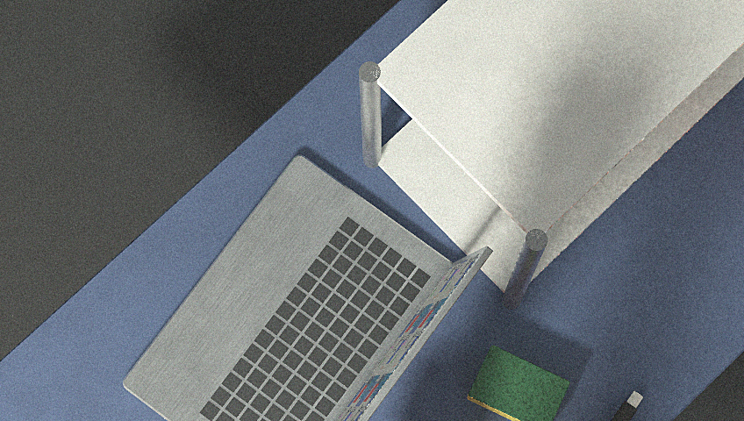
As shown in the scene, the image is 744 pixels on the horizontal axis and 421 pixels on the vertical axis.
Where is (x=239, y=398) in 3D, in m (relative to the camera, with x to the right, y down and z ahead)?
(-0.141, 0.199, 1.915)

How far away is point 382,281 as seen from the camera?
1940mm

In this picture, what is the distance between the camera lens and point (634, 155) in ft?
6.454

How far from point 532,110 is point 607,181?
1.105 ft

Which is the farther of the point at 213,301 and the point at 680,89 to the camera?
the point at 213,301

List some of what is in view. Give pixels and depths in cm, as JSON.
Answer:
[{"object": "plug", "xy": [628, 408], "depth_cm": 190.8}]

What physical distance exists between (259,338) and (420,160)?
26.1 cm

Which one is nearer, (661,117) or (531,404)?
(661,117)

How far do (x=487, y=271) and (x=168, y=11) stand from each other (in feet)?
3.051

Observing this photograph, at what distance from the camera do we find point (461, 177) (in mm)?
1963

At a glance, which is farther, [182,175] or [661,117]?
[182,175]

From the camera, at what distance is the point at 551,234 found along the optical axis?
1.949 metres

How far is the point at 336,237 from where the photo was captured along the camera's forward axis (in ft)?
6.399

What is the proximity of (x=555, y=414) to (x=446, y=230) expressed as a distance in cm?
23.1

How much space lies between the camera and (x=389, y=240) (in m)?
1.950

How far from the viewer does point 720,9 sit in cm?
166.8

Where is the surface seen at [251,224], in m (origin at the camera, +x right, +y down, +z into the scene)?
(-0.130, 0.016, 1.955)

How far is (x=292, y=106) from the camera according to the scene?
1.995 meters
